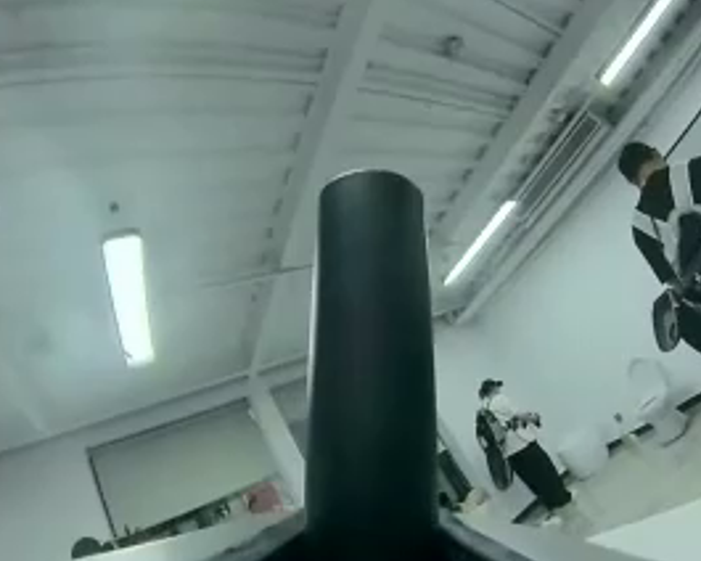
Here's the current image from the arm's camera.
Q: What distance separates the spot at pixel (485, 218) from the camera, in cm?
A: 378.4 cm.
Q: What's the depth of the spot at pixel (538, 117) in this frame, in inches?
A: 103.0 in.
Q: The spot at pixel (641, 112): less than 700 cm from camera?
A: Yes.
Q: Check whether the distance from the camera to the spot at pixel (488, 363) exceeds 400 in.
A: No.
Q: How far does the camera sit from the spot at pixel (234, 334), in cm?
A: 318.2 cm.
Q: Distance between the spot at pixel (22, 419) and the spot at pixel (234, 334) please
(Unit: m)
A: 1.745 m.
